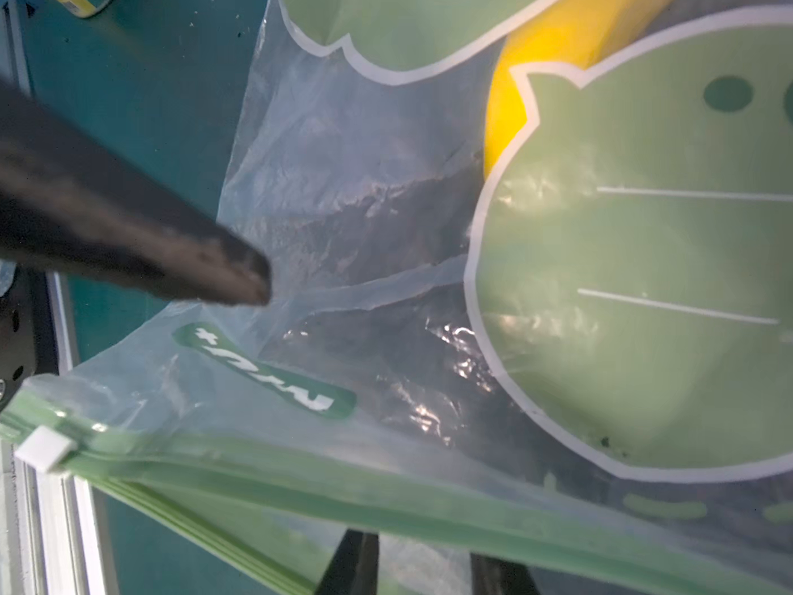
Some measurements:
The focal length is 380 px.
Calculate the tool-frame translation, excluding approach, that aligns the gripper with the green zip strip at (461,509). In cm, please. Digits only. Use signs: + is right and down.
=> [+1.1, -0.8]
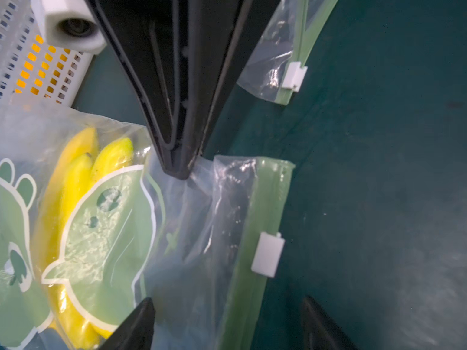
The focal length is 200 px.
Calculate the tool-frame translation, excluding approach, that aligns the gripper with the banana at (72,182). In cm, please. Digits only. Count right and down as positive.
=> [-12.5, -1.1]
